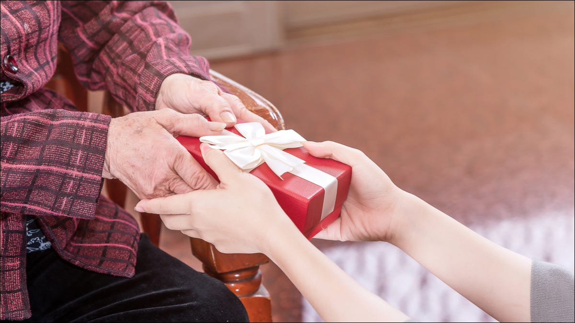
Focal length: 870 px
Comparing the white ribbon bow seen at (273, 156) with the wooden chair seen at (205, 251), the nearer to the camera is the white ribbon bow.
